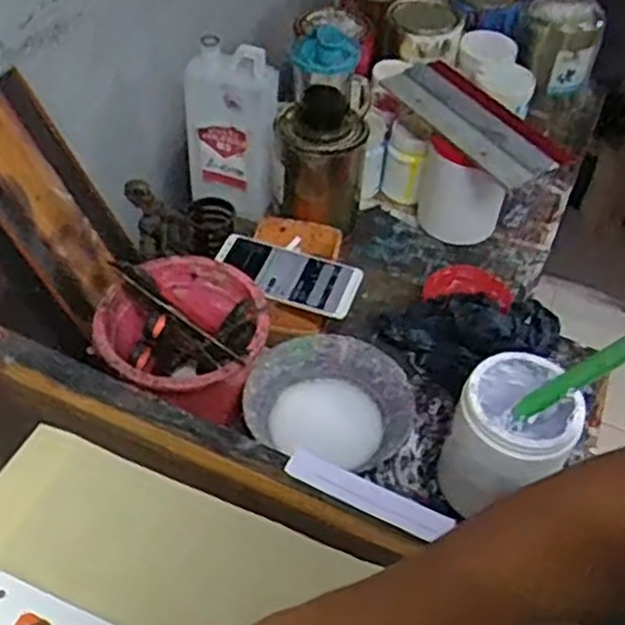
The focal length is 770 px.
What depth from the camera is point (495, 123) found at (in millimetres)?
854

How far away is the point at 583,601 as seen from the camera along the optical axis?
37.1cm

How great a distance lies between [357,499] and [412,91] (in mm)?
529

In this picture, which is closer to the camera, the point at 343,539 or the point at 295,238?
the point at 343,539

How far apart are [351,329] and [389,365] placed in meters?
0.081

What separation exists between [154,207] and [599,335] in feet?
4.303

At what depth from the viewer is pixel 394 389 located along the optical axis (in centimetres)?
73.8

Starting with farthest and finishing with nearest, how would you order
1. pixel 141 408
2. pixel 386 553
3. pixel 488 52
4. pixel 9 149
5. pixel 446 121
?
pixel 488 52, pixel 446 121, pixel 9 149, pixel 141 408, pixel 386 553

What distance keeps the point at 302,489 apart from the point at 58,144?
424 mm

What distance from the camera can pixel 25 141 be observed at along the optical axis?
28.38 inches

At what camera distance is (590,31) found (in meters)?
1.021

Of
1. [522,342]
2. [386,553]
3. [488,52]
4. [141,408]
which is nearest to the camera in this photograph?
[386,553]

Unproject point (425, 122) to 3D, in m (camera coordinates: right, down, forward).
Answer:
(0.132, -0.221, 0.888)

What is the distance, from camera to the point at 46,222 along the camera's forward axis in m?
0.733

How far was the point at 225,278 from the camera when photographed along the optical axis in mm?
738

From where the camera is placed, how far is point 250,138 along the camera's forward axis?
2.904 feet

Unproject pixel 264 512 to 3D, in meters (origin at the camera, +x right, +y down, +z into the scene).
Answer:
(-0.034, 0.140, 0.536)

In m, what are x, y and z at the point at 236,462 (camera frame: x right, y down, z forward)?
(-0.056, 0.110, 0.564)

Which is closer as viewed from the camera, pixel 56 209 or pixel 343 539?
pixel 343 539

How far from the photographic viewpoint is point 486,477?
0.641 meters

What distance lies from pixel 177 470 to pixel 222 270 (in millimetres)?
240

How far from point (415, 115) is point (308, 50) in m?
0.171

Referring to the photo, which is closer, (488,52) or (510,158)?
(510,158)
